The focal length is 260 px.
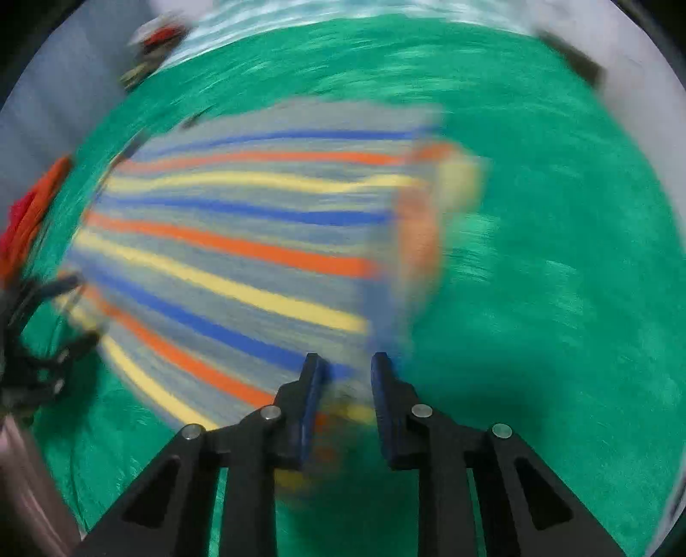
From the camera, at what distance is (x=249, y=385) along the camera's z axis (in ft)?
0.427

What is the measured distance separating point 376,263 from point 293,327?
0.056 meters

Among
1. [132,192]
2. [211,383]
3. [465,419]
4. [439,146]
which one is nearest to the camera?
[465,419]

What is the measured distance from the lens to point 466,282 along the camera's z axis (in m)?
0.131

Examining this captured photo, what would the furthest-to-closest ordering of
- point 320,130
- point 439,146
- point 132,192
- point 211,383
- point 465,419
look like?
point 132,192 → point 320,130 → point 439,146 → point 211,383 → point 465,419

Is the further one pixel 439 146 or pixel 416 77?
pixel 416 77

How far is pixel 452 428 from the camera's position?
6.9cm

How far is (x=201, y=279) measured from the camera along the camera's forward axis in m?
0.159

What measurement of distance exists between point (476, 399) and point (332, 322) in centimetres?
8.2

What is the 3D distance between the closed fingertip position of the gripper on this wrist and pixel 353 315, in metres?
0.026

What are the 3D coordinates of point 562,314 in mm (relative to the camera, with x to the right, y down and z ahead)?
(119, 12, 112)

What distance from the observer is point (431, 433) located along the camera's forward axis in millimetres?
68

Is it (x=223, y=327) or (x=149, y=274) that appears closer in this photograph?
(x=223, y=327)

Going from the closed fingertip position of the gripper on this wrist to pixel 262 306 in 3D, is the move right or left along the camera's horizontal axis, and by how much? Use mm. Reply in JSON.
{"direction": "left", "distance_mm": 49}

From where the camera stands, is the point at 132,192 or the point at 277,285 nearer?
the point at 277,285

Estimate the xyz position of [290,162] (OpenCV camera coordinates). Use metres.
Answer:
(-0.044, -0.100, 0.184)

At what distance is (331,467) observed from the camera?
4.36 inches

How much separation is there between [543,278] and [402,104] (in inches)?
7.57

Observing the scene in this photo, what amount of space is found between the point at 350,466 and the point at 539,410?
0.327 feet

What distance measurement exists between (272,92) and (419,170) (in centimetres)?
23.5

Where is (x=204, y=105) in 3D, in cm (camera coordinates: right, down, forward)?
(-21.8, -28.6, 28.4)

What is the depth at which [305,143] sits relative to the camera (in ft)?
0.622

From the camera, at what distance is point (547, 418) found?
3.79 inches

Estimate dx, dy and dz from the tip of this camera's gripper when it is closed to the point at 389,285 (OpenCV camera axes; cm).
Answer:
(2.1, -4.1, 0.8)

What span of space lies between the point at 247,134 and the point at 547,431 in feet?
1.071

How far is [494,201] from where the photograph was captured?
0.144m

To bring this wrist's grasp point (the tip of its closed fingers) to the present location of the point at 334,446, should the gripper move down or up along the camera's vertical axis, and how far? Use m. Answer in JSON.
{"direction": "down", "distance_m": 0.039}
